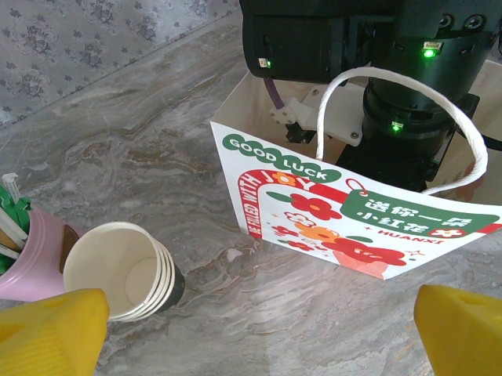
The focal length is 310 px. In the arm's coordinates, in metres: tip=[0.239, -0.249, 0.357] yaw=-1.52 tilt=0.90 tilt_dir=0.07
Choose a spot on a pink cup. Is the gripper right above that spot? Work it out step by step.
Pink cup: pixel (34, 278)
Spot straight below the gripper: (264, 331)
Gap right in the image ≈ -0.239 m
Gap up in the image ≈ 0.045 m
Image right, in the arm's axes = (cos(yaw), sin(yaw)) = (cos(-1.52), sin(-1.52)) = (0.051, -0.999)
Image up, in the arm's axes = (-sin(yaw), cos(yaw)) = (0.999, 0.051)
Move = gap right × image right + gap up × image up = -0.239 × (0.051, -0.999) + 0.045 × (0.999, 0.051) = (0.033, 0.241) m
New position = tip + move = (0.239, -0.249) + (0.033, 0.241) = (0.272, -0.008) m
Length of the move = √(0.033² + 0.241²) = 0.243 m
Lined up (within 0.02 m)? 0.243 ≥ 0.02, so no
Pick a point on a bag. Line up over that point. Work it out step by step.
Bag: pixel (303, 204)
Spot straight below the gripper: (264, 331)
Gap right in the image ≈ 0.037 m
Gap up in the image ≈ 0.102 m
Image right, in the arm's axes = (cos(yaw), sin(yaw)) = (cos(-1.52), sin(-1.52)) = (0.051, -0.999)
Image up, in the arm's axes = (-sin(yaw), cos(yaw)) = (0.999, 0.051)
Move = gap right × image right + gap up × image up = 0.037 × (0.051, -0.999) + 0.102 × (0.999, 0.051) = (0.104, -0.032) m
New position = tip + move = (0.239, -0.249) + (0.104, -0.032) = (0.343, -0.281) m
Length of the move = √(0.104² + (-0.032)²) = 0.109 m
Lined up already (within 0.02 m)? 0.109 ≥ 0.02, so no
